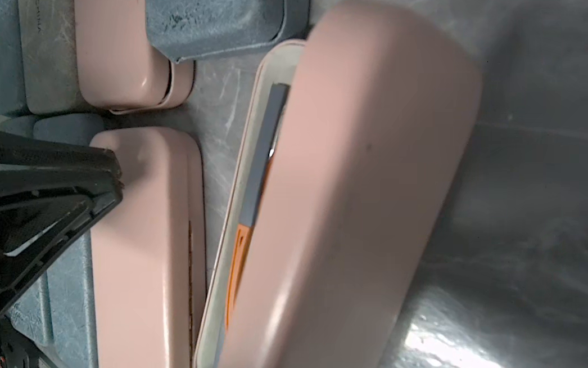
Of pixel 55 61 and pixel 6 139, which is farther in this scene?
pixel 55 61

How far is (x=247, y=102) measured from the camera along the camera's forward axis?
0.179 m

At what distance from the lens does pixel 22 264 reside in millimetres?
148

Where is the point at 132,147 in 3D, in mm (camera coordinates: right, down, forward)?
(-80, -18, 179)

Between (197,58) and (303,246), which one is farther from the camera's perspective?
(197,58)

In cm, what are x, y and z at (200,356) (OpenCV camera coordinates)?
(-4.8, 8.3, 18.4)

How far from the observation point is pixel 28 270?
0.486 feet

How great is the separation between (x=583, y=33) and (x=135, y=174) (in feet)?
0.545

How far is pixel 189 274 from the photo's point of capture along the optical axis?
0.184 meters

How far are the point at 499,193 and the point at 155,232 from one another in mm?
136

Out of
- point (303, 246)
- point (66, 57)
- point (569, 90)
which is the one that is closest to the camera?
point (303, 246)

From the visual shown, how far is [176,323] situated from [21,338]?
276 millimetres

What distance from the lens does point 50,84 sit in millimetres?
211

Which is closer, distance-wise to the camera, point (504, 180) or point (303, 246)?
point (303, 246)

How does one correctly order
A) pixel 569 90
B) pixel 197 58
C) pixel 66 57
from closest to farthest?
pixel 569 90, pixel 197 58, pixel 66 57

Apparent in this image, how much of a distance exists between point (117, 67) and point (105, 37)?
18 mm

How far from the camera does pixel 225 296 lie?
181 mm

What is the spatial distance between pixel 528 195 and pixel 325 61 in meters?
0.090

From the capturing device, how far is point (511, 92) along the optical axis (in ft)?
0.436

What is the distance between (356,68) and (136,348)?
179 mm

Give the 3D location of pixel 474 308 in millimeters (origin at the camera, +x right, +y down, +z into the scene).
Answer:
(58, 39, 138)

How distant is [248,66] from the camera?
179 millimetres

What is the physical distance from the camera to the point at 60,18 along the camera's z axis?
199 millimetres
